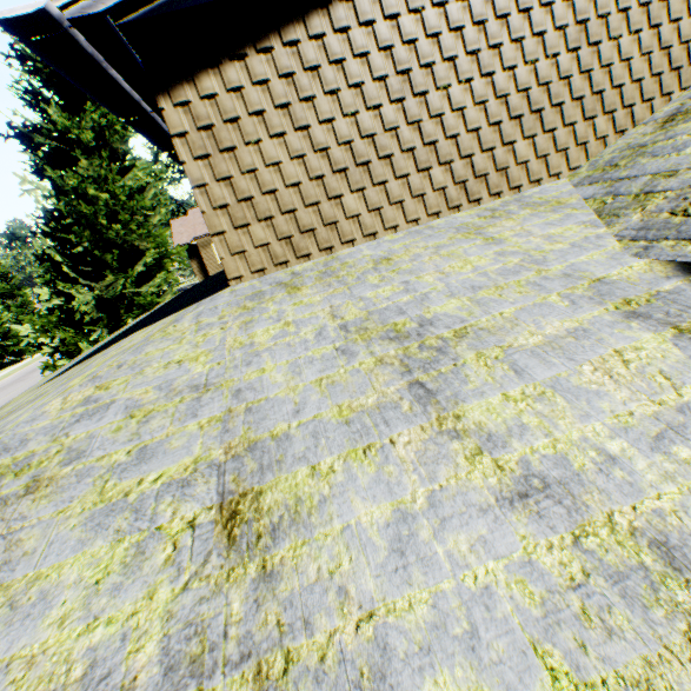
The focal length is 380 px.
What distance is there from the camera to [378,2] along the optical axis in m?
4.36

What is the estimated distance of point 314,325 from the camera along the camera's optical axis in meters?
3.38

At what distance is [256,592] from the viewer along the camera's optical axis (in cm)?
152

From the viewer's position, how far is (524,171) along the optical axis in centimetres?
527

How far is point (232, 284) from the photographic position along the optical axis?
4943 mm

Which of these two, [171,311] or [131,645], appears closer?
[131,645]

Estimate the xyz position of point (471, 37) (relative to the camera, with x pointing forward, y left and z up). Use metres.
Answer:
(4.66, -1.58, 3.89)

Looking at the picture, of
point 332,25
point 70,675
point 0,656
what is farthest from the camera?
point 332,25

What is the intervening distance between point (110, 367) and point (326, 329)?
2234 millimetres

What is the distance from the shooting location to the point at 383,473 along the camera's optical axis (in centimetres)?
184

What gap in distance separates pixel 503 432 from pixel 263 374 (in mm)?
1746

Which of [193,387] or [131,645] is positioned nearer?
[131,645]

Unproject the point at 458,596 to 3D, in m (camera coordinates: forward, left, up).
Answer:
(1.33, -0.39, -0.87)

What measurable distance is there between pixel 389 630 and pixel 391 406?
3.67 feet

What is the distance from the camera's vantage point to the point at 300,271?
4772 millimetres

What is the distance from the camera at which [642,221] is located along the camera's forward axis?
3327 mm

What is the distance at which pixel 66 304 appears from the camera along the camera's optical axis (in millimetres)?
14428

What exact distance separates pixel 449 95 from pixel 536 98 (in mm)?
1260

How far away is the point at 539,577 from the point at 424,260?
322 cm

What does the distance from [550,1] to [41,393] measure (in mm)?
8255

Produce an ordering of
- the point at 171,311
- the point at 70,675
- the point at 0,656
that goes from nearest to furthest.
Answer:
1. the point at 70,675
2. the point at 0,656
3. the point at 171,311

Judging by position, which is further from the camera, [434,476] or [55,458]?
[55,458]

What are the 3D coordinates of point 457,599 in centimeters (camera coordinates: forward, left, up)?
(133, -39, -88)
